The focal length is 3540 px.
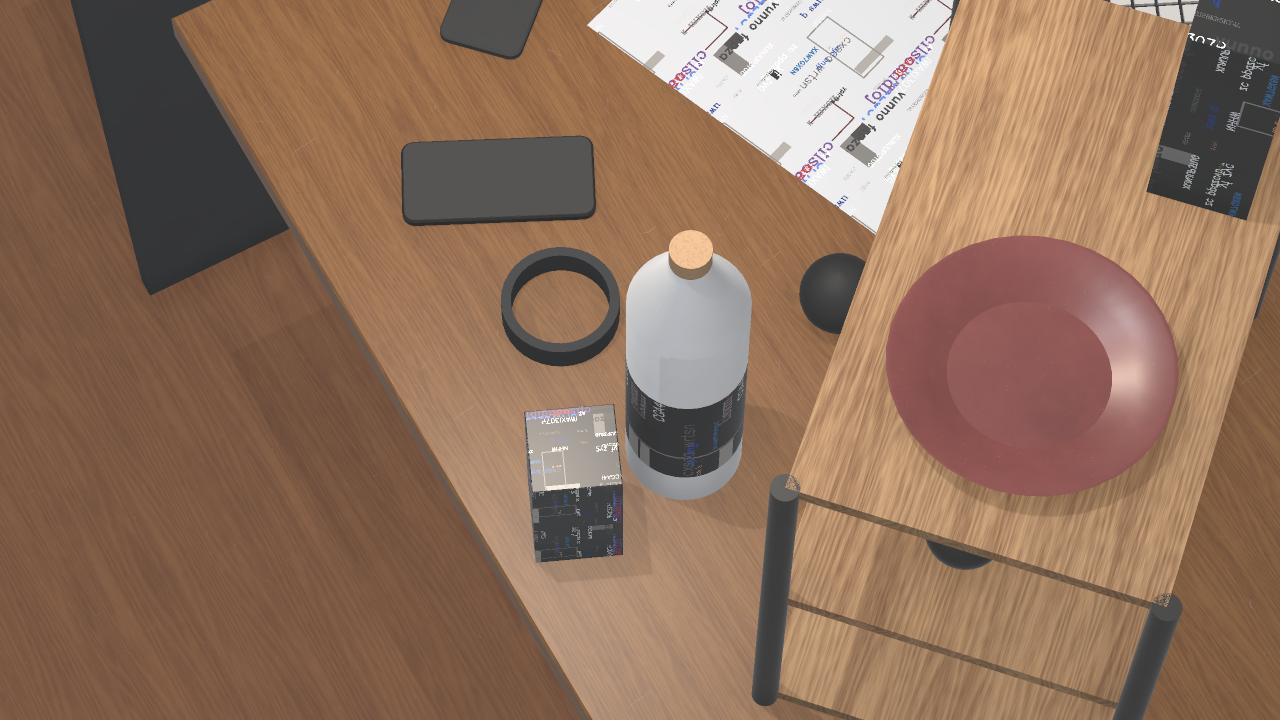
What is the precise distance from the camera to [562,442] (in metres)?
2.540

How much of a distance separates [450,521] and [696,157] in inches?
36.47

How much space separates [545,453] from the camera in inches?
99.84

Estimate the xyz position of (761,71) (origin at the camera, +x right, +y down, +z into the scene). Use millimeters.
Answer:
(97, -231, 2828)

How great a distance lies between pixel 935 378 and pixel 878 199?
0.499 m

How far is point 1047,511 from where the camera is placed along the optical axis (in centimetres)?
226.1

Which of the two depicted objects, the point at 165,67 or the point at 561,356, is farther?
the point at 165,67

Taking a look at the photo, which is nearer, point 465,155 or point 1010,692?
point 1010,692

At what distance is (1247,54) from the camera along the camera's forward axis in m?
2.191

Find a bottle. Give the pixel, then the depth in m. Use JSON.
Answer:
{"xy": [686, 369], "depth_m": 2.463}

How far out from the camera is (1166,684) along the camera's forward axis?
8.502 ft

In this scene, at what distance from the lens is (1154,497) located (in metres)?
2.266

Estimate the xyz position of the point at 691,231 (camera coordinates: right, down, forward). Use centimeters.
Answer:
(3.5, -8.7, 240.6)

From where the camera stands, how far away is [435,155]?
2782mm

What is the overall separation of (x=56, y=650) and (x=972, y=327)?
1513mm

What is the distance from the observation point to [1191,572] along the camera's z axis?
103.63 inches

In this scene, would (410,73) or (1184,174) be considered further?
(410,73)

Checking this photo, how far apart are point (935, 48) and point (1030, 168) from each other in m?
0.479
